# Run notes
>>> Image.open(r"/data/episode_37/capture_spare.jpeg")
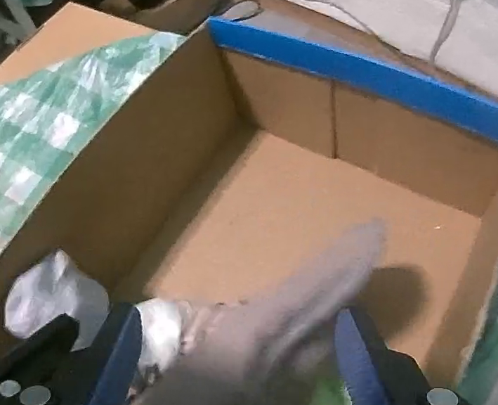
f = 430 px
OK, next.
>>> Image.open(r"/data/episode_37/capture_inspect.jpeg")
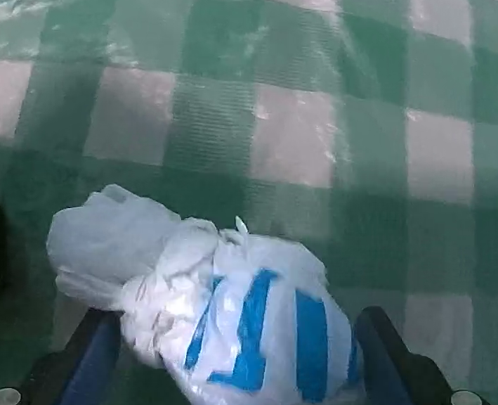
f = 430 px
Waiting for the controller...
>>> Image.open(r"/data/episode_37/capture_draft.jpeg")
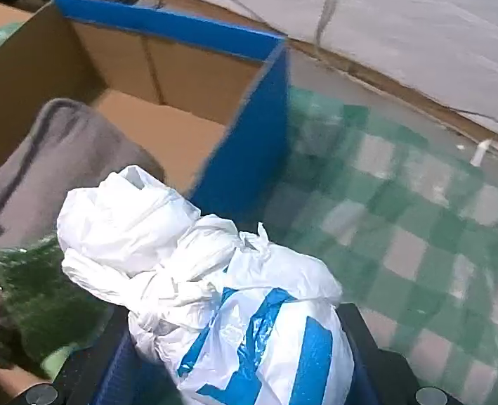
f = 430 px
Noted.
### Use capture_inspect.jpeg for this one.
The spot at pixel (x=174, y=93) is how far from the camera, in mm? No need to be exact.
Approximately 150 mm.

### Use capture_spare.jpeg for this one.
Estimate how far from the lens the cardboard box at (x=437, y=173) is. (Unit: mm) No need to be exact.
273 mm, roughly.

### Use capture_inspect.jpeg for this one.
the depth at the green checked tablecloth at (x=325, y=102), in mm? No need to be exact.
It's roughly 153 mm from the lens.

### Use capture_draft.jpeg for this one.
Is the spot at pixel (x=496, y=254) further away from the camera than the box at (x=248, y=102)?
yes

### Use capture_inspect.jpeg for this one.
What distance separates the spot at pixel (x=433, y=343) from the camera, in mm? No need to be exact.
Maybe 137 mm.

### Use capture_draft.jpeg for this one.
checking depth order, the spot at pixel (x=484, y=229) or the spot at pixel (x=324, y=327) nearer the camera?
That would be the spot at pixel (x=324, y=327).

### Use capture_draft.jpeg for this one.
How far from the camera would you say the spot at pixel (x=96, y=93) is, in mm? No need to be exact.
It's roughly 401 mm from the lens.

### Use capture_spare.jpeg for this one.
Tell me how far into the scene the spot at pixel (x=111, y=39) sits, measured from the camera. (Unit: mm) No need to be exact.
Close to 441 mm.

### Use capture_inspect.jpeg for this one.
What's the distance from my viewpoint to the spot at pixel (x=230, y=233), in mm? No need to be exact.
Approximately 108 mm.

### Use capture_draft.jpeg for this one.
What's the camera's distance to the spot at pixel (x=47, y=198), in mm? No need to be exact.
It's roughly 264 mm from the lens.

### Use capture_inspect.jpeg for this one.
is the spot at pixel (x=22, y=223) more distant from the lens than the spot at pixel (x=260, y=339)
yes

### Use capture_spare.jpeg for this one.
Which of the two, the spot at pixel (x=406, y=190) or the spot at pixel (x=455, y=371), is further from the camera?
The spot at pixel (x=406, y=190) is further.

